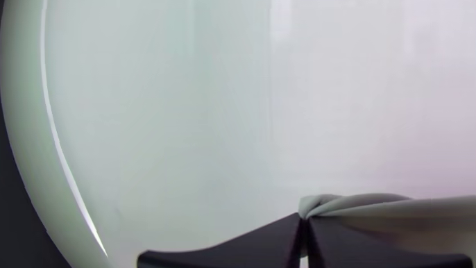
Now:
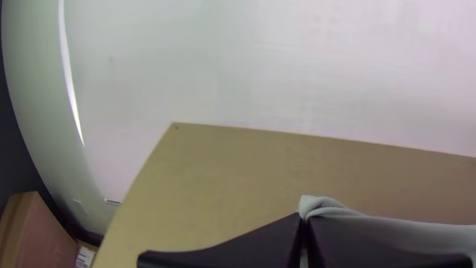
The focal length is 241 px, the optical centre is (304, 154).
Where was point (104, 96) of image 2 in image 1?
[127, 230]
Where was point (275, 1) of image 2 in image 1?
[298, 152]
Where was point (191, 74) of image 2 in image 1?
[214, 229]
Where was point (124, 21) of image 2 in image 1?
[126, 165]
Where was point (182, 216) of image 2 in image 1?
out of view
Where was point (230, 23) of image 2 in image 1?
[248, 181]
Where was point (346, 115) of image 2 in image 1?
hidden
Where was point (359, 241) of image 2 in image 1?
on the gripper
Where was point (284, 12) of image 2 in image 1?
[312, 164]
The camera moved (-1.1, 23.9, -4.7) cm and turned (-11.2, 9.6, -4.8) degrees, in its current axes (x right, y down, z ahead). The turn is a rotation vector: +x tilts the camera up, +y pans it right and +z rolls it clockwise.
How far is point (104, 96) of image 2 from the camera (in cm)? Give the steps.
Same point in image 1: (127, 230)
Lens distortion: too large to triangulate
Depth by eye: about 49.1 cm
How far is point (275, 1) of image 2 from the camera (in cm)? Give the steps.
Same point in image 1: (298, 152)
Lens distortion: too large to triangulate
Depth by eye: about 42.6 cm
